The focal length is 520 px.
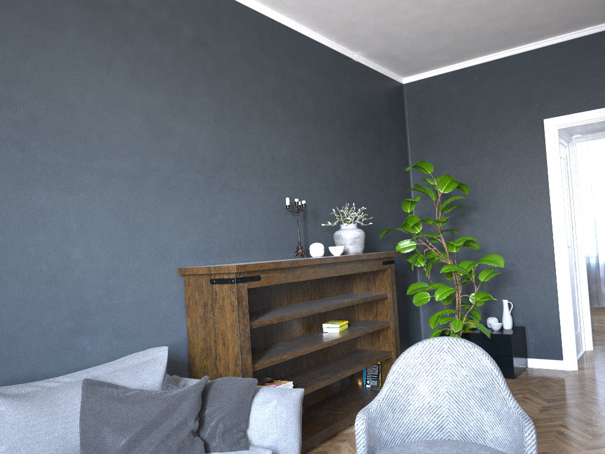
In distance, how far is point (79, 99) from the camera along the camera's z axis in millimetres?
2575

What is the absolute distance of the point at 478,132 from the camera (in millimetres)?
5177

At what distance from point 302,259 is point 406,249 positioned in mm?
1587

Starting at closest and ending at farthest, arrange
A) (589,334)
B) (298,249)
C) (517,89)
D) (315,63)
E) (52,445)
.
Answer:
(52,445) < (298,249) < (315,63) < (517,89) < (589,334)

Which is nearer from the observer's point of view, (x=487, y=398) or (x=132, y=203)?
(x=487, y=398)

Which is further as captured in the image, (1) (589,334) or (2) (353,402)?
(1) (589,334)

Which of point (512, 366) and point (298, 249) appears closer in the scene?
point (298, 249)

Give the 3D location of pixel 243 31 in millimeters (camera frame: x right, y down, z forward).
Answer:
(-408, -1402, 3596)

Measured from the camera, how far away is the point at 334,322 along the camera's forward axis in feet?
12.8

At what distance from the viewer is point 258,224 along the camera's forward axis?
3579 mm

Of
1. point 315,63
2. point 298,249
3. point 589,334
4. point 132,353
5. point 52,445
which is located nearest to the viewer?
point 52,445

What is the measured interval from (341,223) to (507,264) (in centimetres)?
178

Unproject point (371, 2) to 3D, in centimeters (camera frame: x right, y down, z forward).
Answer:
(51, -170, 384)

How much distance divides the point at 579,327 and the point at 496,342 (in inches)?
53.7

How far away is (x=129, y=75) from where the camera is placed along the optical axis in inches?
111

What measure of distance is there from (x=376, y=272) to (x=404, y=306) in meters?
1.14

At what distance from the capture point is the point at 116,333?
264 cm

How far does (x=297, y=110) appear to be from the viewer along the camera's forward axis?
404 cm

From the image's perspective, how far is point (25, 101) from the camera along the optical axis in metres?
2.36

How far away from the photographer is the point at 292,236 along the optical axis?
388cm

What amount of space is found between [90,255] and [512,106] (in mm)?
4097

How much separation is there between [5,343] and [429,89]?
181 inches

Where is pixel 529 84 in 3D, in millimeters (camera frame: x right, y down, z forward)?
(2119, -1403, 4887)
